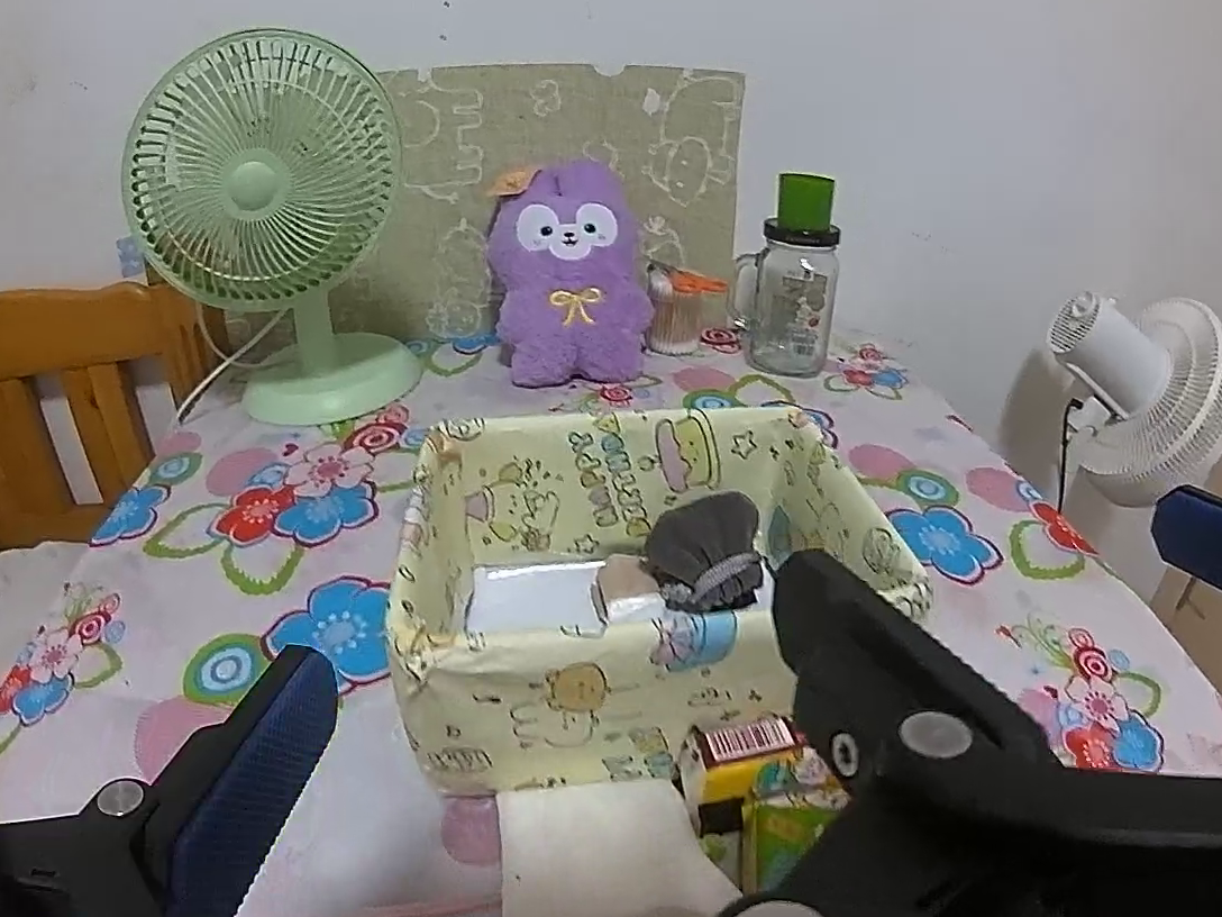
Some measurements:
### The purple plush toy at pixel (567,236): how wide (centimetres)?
approximately 12.1 cm

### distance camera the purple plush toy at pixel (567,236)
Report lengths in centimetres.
approximately 59.3 cm

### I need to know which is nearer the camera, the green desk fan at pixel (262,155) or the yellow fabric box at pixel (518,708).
the yellow fabric box

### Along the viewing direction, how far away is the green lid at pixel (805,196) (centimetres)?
approximately 56.4 cm

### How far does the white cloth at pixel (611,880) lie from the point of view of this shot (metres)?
approximately 0.191 m

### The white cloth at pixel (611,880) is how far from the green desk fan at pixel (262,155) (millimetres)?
approximately 461 mm

